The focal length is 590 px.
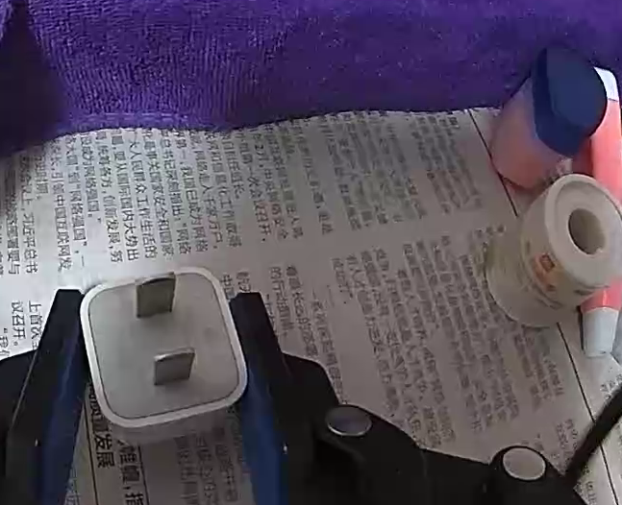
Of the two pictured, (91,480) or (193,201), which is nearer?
(91,480)

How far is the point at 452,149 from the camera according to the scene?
0.170m

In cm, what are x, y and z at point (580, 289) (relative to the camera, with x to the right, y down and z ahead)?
(6.4, 1.0, 12.9)

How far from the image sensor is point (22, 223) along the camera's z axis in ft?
0.413

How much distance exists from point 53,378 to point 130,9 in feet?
0.259

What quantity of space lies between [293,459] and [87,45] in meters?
0.095

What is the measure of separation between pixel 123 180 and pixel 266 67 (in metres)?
0.044

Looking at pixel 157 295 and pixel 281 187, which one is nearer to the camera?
pixel 157 295

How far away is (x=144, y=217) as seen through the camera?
0.135 metres

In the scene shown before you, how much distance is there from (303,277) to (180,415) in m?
0.055

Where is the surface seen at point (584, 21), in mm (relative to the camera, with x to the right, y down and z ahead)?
(88, -64, 158)

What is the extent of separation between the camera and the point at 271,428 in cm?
8.6

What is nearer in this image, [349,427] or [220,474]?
[349,427]

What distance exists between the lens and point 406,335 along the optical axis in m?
0.141

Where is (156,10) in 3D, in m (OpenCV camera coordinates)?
(-0.032, -0.052, 0.116)

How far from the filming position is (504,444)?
0.444ft

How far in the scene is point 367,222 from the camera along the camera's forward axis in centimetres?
15.2

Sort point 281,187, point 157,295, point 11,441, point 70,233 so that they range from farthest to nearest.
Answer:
point 281,187 → point 70,233 → point 157,295 → point 11,441

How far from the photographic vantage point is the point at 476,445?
0.134 metres

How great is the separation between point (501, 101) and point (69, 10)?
0.132 meters

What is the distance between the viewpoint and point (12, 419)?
78 millimetres

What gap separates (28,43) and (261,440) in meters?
0.093

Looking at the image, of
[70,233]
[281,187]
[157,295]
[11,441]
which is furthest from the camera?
[281,187]
